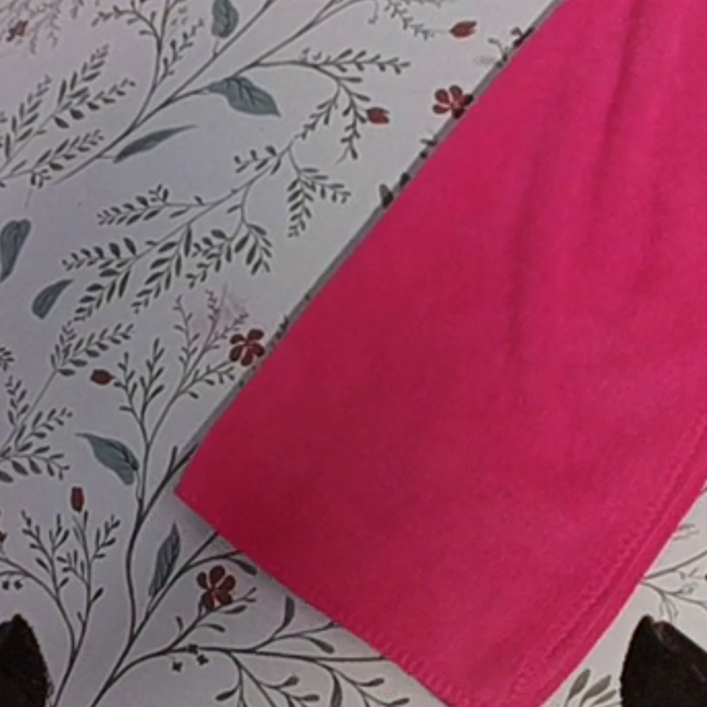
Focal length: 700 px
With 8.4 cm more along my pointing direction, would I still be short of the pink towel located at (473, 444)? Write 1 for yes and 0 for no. 1
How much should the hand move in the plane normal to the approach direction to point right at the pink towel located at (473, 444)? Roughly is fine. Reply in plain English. Move the gripper 5 cm to the right and 5 cm down.
